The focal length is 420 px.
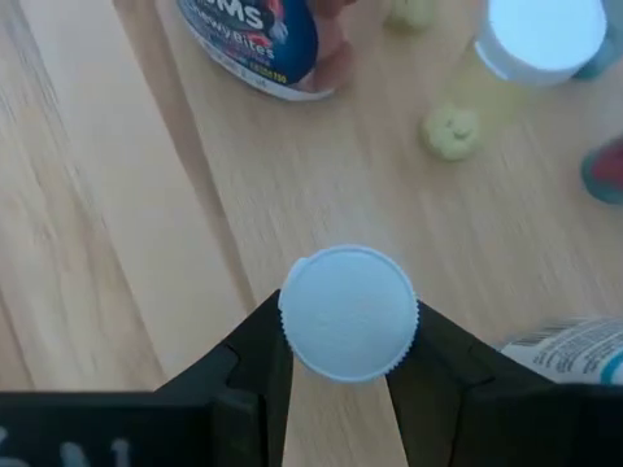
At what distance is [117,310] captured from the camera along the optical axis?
0.608 feet

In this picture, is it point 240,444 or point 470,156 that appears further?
point 470,156

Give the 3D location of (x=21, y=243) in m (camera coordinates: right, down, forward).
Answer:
(-0.136, 0.005, 0.190)

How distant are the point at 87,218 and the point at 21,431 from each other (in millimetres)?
179

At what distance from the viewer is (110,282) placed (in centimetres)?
18.8

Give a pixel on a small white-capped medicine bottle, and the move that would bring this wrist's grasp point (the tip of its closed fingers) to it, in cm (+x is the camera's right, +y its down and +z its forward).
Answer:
[349,311], offset (0.2, -0.4, -2.4)

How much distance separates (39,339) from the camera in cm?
18.2

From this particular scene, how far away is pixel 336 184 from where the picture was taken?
153mm

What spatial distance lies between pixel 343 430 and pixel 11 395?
119mm

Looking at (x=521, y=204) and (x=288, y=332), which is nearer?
(x=288, y=332)

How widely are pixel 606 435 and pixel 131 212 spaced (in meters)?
0.195

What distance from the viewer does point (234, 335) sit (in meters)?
0.077

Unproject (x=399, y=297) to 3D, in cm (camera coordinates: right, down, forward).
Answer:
(1.8, 1.3, 8.5)

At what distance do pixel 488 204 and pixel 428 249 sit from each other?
1.10 inches

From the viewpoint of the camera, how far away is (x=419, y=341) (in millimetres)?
78

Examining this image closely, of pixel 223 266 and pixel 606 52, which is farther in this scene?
pixel 223 266

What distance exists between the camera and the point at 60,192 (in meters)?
0.196

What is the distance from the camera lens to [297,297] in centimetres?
8.7
